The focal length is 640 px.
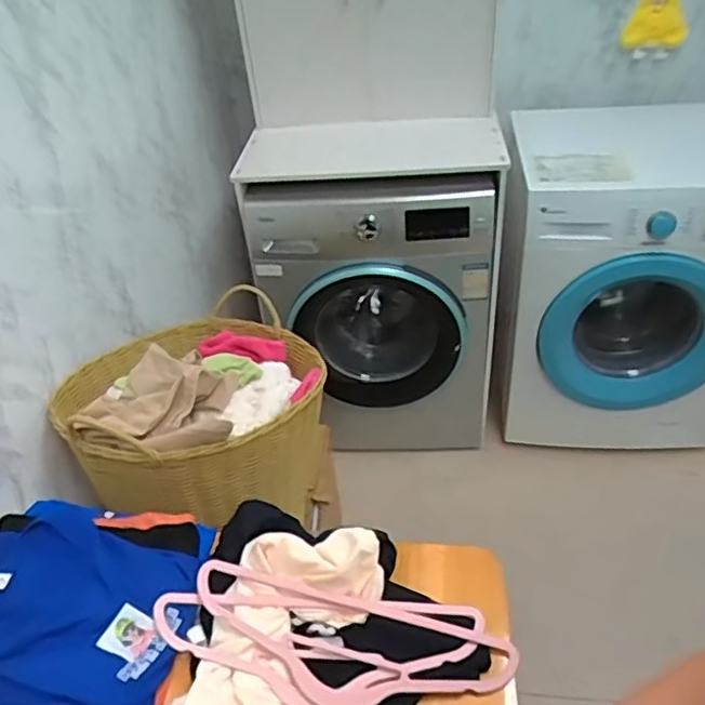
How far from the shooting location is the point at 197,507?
104.9 cm

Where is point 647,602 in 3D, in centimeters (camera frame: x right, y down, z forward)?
(97.6, 83.0, 211.7)

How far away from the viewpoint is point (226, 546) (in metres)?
0.92

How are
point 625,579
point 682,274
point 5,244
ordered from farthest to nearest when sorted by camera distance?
point 625,579 → point 682,274 → point 5,244

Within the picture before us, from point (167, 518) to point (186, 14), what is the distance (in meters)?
1.39

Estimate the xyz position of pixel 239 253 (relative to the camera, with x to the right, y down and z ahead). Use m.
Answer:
(-0.378, -0.331, 2.138)

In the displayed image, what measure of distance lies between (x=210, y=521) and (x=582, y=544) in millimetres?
1500

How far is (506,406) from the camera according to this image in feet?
6.29

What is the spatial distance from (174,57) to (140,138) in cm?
31.3

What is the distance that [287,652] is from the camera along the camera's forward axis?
29.89 inches

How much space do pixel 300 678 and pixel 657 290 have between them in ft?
5.82

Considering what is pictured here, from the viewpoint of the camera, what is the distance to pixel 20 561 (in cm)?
80.8

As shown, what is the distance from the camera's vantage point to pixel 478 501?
6.868 ft

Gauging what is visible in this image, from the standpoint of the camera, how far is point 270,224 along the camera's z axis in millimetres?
1553

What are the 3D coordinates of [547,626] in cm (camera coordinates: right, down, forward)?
(66.0, 92.7, 215.9)

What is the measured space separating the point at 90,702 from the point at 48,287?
2.255ft

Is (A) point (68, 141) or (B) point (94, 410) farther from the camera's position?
(A) point (68, 141)

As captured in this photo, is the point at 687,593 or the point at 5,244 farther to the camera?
the point at 687,593

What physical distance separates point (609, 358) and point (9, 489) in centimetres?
154.5

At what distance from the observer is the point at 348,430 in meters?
1.92

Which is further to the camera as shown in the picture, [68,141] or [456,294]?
[456,294]

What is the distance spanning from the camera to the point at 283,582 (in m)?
0.82

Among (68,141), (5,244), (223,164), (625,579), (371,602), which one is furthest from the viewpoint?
(625,579)
